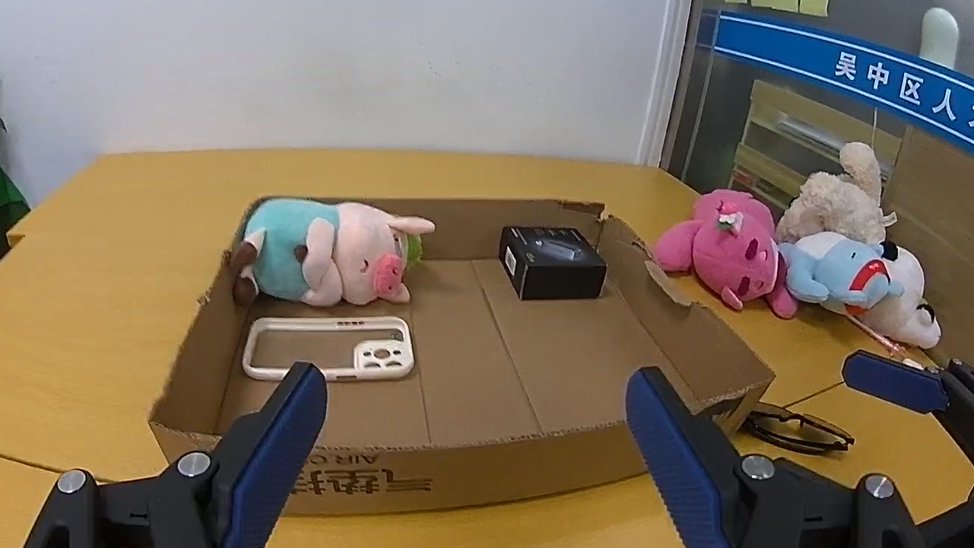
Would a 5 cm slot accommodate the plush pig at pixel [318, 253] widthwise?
No.
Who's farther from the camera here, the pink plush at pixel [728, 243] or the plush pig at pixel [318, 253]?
The pink plush.
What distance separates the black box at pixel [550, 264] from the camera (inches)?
19.9 in.
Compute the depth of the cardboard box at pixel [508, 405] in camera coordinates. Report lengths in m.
0.375 m.
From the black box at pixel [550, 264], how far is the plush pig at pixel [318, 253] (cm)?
24.3 cm.
